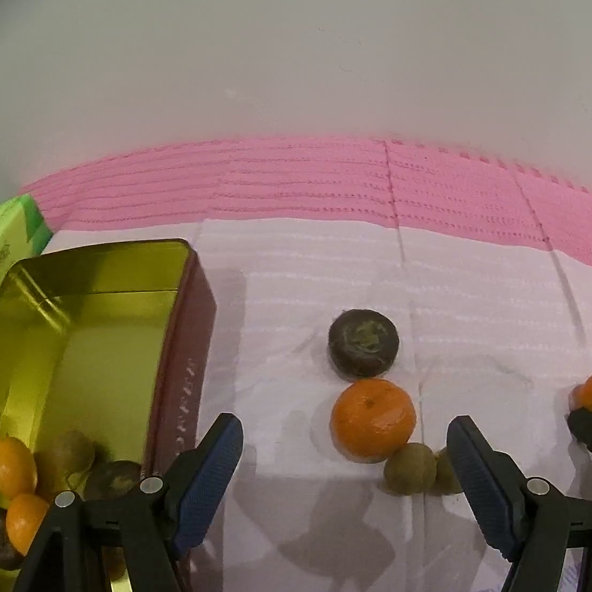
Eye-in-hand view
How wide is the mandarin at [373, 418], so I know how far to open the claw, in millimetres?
~38 mm
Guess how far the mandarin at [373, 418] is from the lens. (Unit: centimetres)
~14 cm
